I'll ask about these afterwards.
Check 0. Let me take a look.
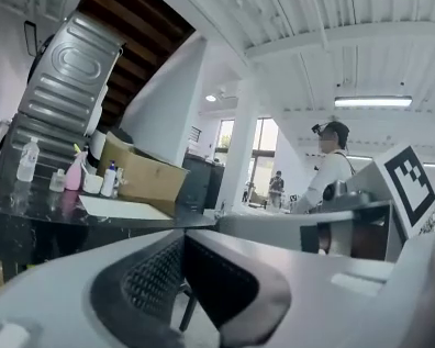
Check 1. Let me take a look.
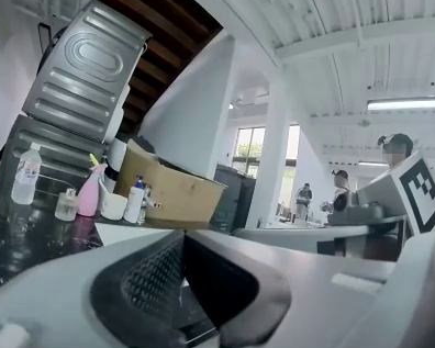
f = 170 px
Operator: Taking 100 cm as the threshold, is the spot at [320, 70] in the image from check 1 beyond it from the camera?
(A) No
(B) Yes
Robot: B
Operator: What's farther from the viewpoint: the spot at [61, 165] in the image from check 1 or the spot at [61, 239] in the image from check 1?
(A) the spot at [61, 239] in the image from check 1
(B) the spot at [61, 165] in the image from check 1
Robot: B
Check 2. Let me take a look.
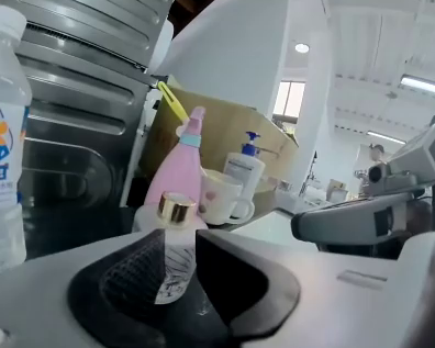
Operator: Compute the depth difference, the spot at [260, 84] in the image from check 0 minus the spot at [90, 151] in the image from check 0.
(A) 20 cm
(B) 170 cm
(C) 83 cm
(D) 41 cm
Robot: C
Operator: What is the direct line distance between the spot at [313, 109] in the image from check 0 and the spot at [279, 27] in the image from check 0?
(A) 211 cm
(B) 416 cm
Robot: A
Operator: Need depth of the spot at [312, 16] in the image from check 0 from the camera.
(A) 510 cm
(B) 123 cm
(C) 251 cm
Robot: B
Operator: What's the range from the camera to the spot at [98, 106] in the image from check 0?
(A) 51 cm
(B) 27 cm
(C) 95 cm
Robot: C
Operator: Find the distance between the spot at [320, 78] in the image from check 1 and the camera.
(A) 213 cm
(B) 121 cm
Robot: A
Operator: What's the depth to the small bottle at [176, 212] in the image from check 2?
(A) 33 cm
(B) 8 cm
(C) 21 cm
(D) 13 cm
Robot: D
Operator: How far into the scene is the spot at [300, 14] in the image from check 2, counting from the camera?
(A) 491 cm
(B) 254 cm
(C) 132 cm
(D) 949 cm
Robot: C
